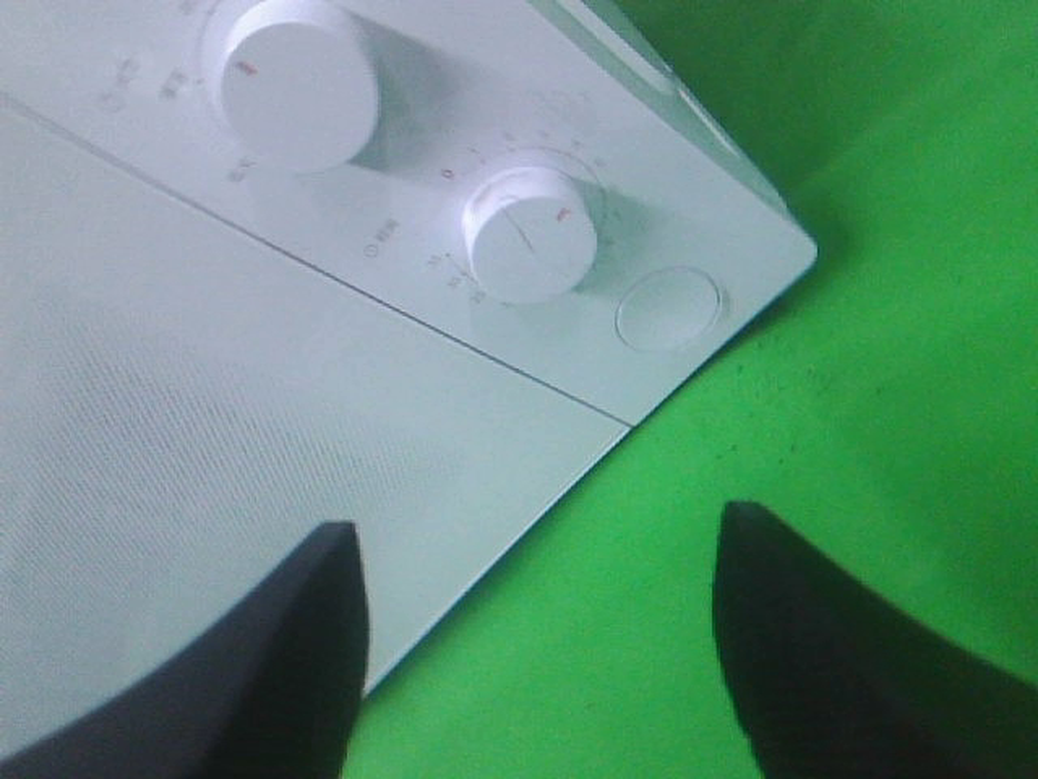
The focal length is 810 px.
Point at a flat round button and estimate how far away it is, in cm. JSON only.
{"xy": [665, 307], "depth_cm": 26.1}
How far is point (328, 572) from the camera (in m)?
0.094
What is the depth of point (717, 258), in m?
0.253
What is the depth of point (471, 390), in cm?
27.2
